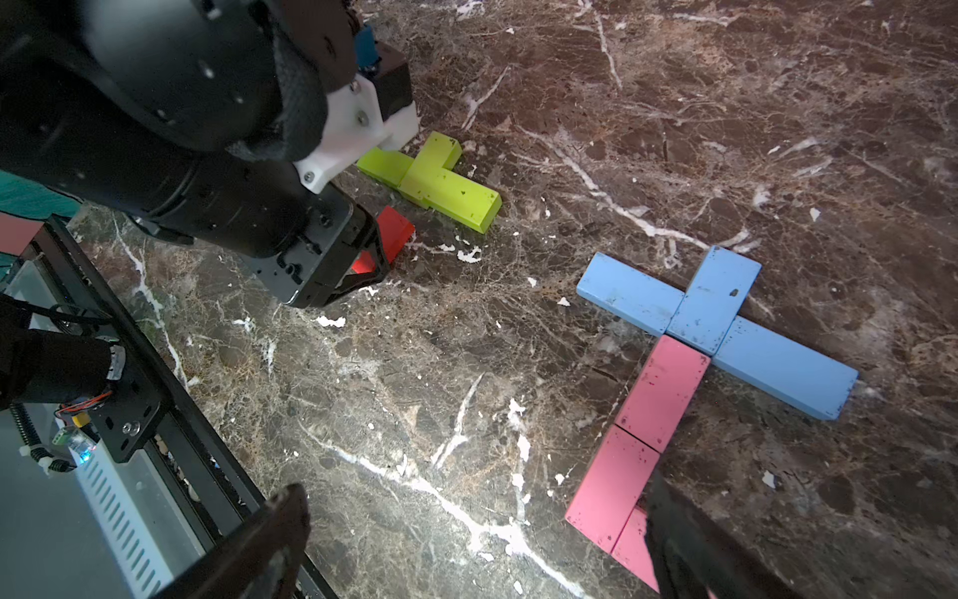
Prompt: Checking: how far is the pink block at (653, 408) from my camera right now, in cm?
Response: 20.1 cm

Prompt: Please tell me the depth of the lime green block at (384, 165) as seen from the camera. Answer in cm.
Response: 31.2 cm

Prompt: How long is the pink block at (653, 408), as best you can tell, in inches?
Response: 2.4 in

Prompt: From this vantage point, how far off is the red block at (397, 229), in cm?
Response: 29.0 cm

